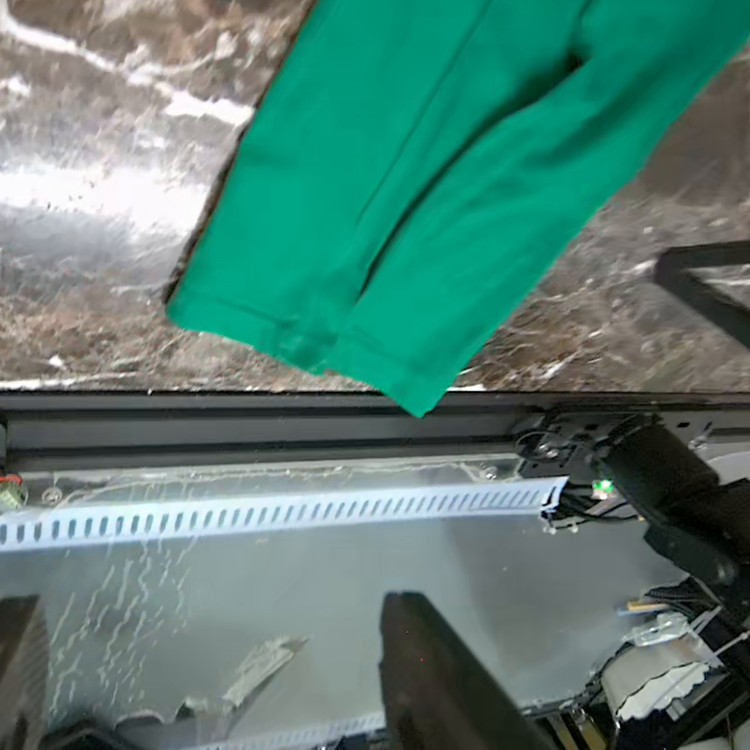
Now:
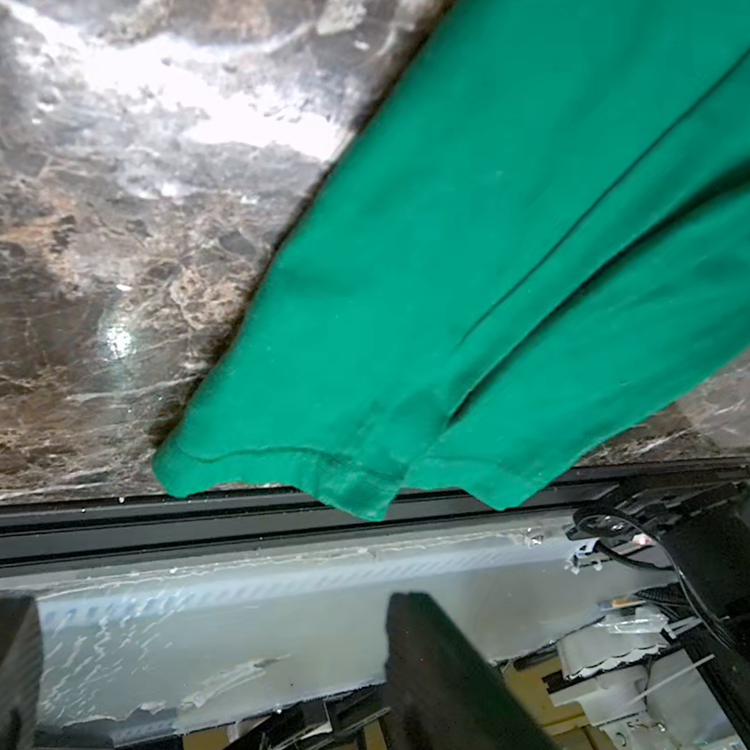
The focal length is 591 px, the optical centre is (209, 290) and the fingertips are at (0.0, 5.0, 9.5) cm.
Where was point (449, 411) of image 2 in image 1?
[358, 286]
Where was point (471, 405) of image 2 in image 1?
[370, 282]
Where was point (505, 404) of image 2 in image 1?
[398, 299]
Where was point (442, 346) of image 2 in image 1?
[345, 228]
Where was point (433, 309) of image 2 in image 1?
[335, 193]
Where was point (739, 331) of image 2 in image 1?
[544, 248]
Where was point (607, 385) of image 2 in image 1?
[468, 292]
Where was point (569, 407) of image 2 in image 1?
[448, 313]
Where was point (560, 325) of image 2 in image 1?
[415, 220]
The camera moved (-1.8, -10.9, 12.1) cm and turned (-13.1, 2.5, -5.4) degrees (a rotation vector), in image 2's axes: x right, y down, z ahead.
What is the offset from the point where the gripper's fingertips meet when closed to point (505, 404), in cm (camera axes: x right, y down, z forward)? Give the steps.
Match in image 1: (398, 299)
Lens distortion: small
Corrected for the turn = (398, 299) rotated by (13.1, -2.5, 5.4) degrees = (378, 180)
Parallax in y = 180 - 404 = -224 px
Pixels from centre = 180 - 290 = -110 px
Depth = (focal length · move down - pixels from centre · move ahead) / parallax = (591 · (-10.9) - (-110) · 12.1) / (-224) = (-6441.9 - (-1331)) / (-224) = -5110.9 / (-224) = 22.8 cm
Right of the camera ≈ 11.4 cm
Down from the camera ≈ 4.1 cm
Offset = (right, down, depth) - fingertips = (11.4, 4.1, 22.8) - (0.0, 5.0, 9.5) = (11.4, -0.9, 13.3) cm
If I closed now, would that point be between the fingertips? no
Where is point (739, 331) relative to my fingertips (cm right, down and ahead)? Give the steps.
Match in image 1: (544, 248)
Lens distortion: small
Corrected for the turn = (544, 248) rotated by (13.1, -2.5, 5.4) degrees = (531, 142)
Parallax in x = 531 - 739 = -208 px
Pixels from centre = 531 - 209 = 322 px
Depth = (focal length · move right - pixels from centre · move ahead) / parallax = (591 · (-1.8) - 322 · 12.1) / (-208) = (-1063.8 - 3896.2) / (-208) = -4960 / (-208) = 23.8 cm
Right of the camera ≈ 21.4 cm
Down from the camera ≈ 1.5 cm
Offset = (right, down, depth) - fingertips = (21.4, 1.5, 23.8) - (0.0, 5.0, 9.5) = (21.4, -3.5, 14.3) cm
If I closed now, would that point be between the fingertips? no
